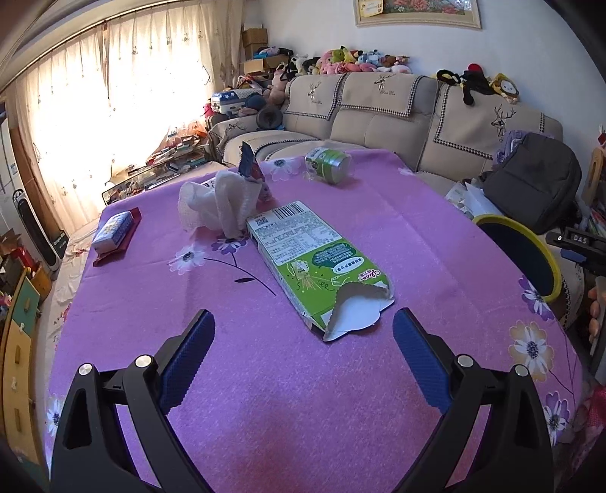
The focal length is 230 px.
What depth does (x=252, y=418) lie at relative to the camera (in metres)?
0.128

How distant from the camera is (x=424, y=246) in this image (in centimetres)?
24.8

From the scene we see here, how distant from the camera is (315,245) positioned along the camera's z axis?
228 millimetres

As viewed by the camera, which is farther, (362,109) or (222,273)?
(362,109)

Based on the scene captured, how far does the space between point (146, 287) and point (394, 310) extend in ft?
0.871

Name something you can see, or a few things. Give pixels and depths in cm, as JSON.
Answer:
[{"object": "purple tablecloth", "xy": [265, 398], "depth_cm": 14.0}, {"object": "green cup", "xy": [328, 163], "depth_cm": 35.1}, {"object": "torn green carton", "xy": [314, 262], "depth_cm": 21.1}, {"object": "crumpled white tissue", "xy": [220, 205], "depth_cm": 25.4}]

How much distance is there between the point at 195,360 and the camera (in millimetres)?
87

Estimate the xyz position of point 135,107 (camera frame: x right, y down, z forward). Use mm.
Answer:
(-1800, -1543, 1685)

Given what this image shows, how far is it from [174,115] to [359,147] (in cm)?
216.9

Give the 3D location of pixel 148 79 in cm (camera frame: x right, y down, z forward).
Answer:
(-165.3, -184.2, 159.1)

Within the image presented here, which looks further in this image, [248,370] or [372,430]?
[248,370]

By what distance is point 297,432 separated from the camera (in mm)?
120

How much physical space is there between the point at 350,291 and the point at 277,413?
115 mm

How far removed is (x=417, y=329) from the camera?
0.299 ft

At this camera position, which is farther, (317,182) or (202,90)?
(202,90)

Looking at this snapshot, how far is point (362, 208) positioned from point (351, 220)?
0.034 meters

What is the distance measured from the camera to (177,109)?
6.728ft

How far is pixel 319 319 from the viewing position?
17.0cm
